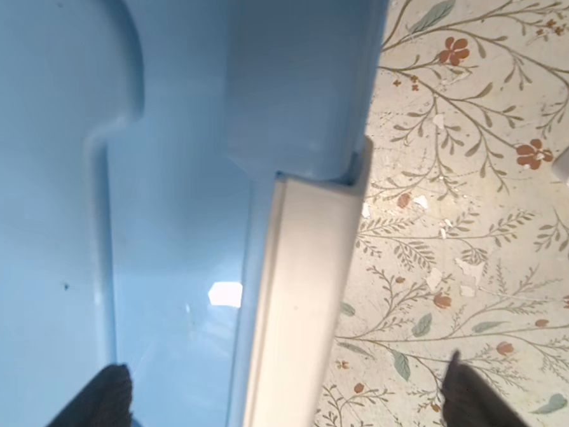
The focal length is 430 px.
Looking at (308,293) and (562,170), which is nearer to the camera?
(308,293)

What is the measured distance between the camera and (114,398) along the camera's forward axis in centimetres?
9.2

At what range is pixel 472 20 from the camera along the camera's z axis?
22.0 centimetres

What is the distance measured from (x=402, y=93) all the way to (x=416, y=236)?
3.73 inches

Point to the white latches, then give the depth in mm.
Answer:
(303, 300), 101 mm

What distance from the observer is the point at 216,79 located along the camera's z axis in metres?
0.08

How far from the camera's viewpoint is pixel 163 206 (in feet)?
0.32

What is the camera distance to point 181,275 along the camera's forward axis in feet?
0.35

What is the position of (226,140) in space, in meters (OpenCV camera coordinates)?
(-0.012, -0.014, 0.085)

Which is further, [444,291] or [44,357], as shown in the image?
[444,291]

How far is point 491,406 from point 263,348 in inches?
2.00

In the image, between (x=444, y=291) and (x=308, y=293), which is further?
(x=444, y=291)

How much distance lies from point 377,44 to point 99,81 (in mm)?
56

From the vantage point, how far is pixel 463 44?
227 millimetres

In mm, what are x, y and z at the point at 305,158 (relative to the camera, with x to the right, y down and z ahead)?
(4, -10, 82)

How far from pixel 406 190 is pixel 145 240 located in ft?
0.68

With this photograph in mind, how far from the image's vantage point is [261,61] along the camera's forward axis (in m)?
0.07

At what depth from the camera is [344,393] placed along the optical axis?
383 mm
